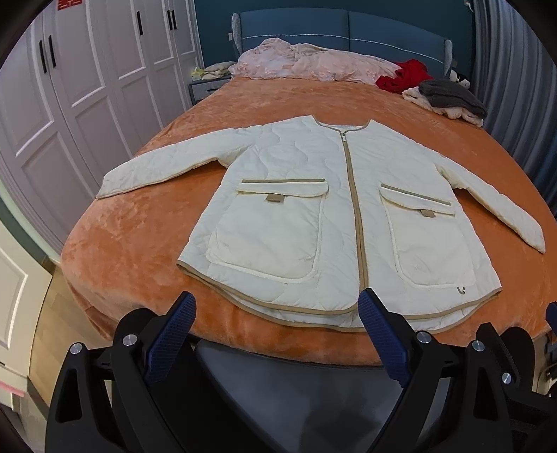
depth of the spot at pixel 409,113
around 0.767 metres
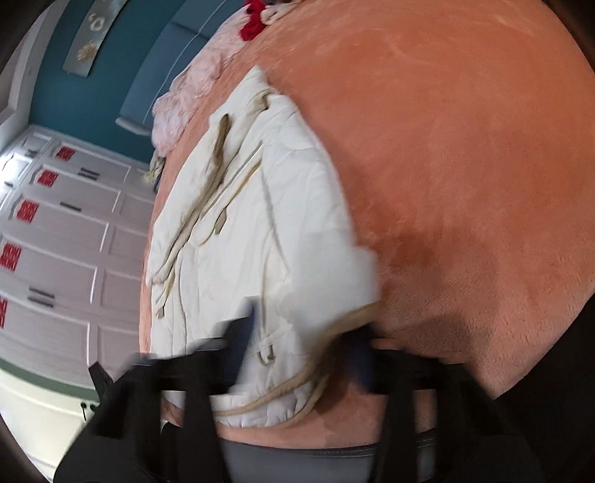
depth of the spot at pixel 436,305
around 0.084 metres
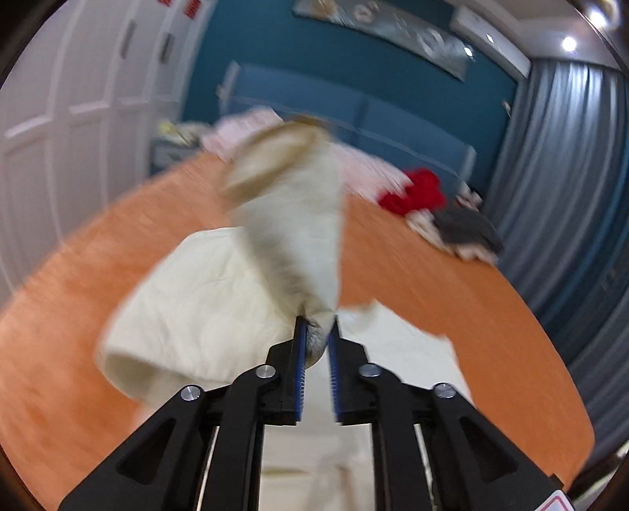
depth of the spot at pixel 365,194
around 1.228 metres
